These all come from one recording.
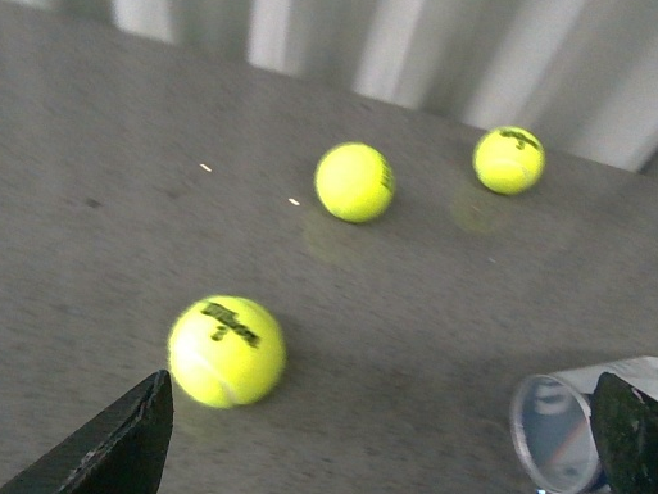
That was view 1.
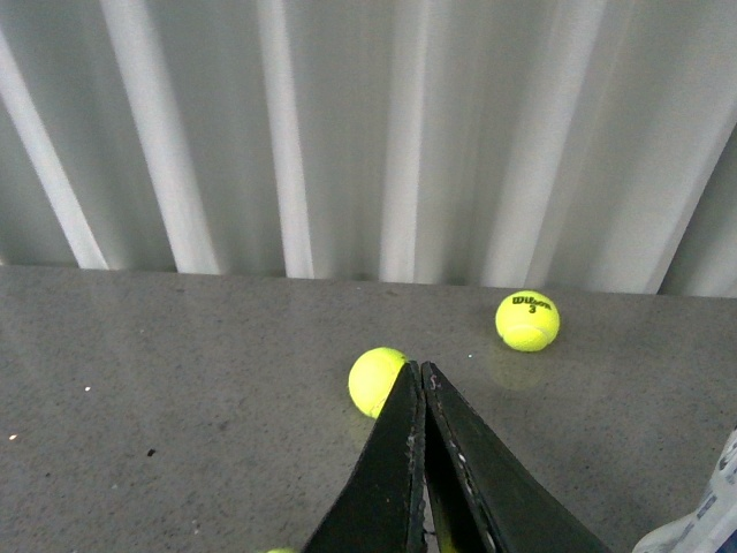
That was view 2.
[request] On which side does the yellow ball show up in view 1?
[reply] left
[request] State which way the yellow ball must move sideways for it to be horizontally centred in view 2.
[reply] left
